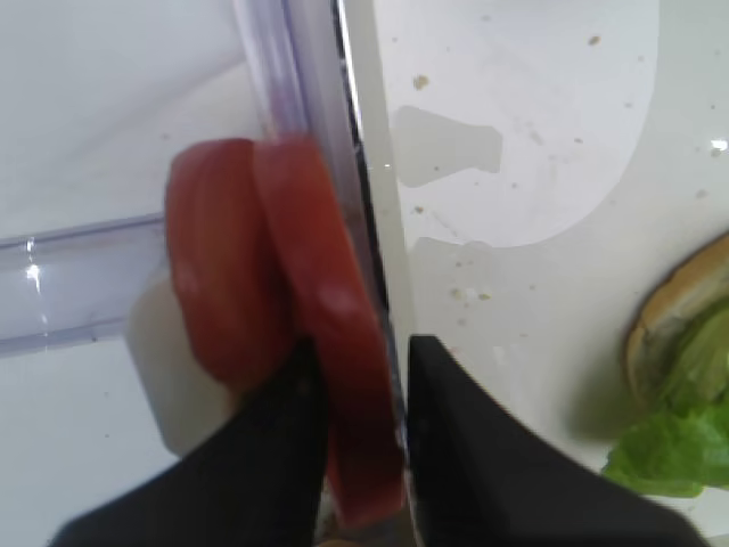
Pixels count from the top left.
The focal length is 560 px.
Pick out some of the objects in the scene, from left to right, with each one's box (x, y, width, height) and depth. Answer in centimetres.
clear plastic container: [0, 0, 372, 547], 14.2 cm
white plate: [376, 0, 353, 470], 15.4 cm
green lettuce: [603, 300, 126, 197], 14.7 cm
bread bun: [624, 234, 105, 173], 15.9 cm

